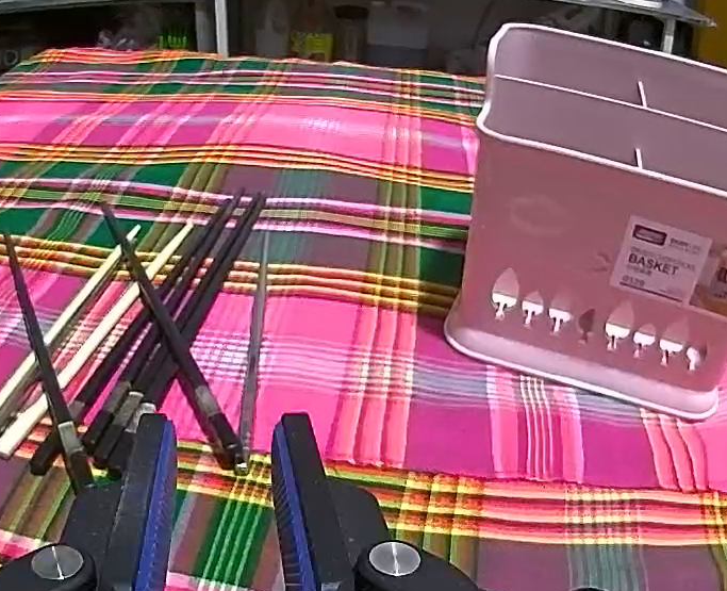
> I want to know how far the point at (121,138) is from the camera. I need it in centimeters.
Maybe 49.3 centimeters.
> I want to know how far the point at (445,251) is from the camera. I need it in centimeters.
Maybe 38.9 centimeters.
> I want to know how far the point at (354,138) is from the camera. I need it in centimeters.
Maybe 50.1 centimeters.
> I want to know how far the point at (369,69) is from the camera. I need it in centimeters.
Maybe 67.6 centimeters.
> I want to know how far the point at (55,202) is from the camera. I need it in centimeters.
Maybe 40.2 centimeters.
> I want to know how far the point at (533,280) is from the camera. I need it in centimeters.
Maybe 28.6 centimeters.
